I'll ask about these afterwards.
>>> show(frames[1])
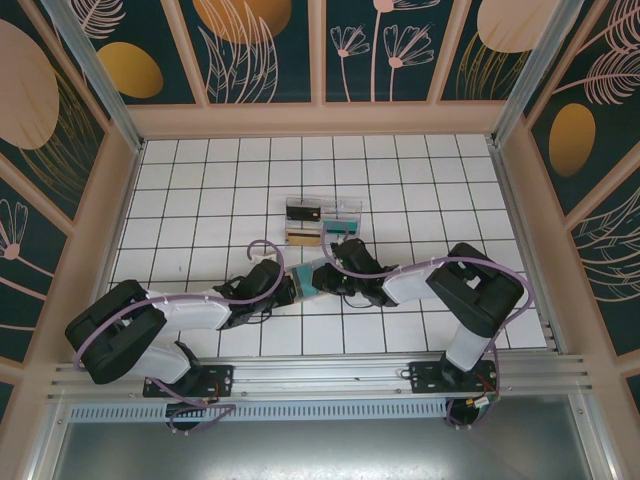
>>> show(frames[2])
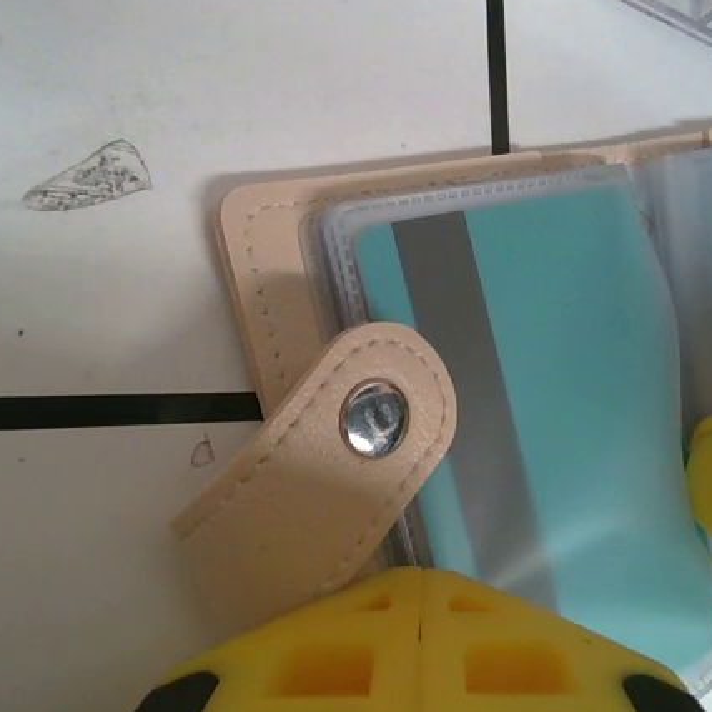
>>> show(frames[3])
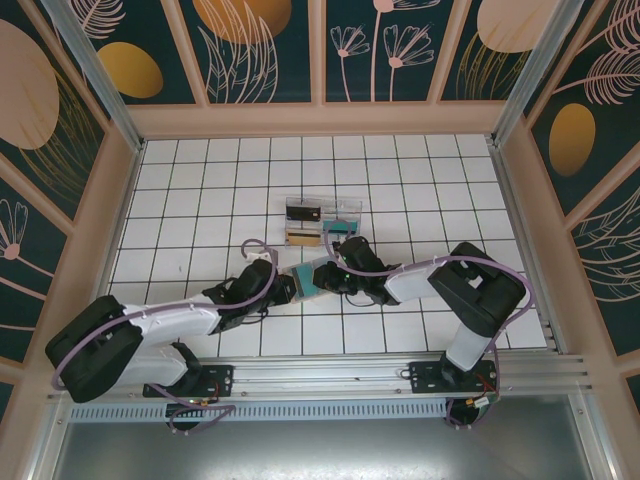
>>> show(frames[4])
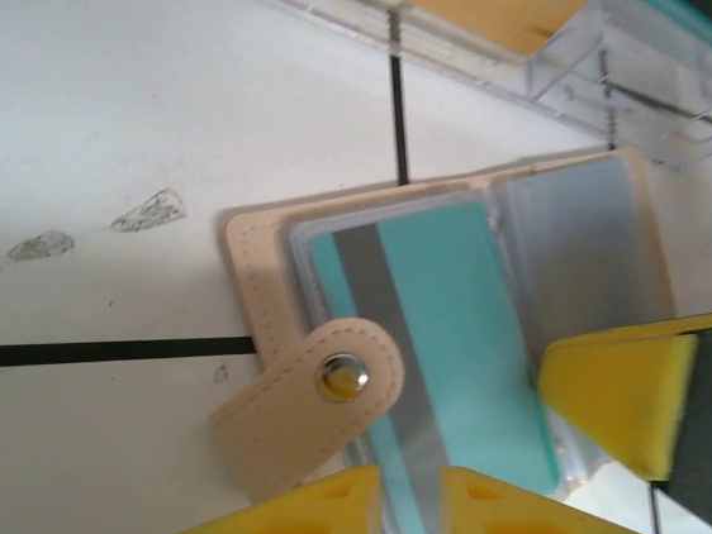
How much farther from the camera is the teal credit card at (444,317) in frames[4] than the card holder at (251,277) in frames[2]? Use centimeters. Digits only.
4.2
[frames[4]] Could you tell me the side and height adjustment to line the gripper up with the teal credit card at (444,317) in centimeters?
right: 0.9, up: 1.0
